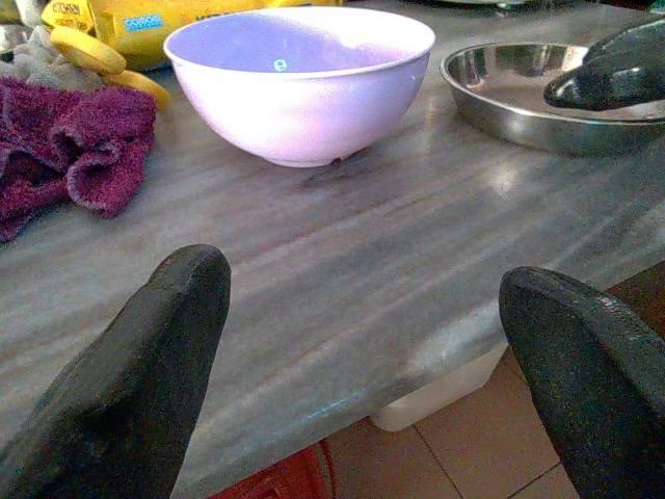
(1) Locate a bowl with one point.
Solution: (296, 78)
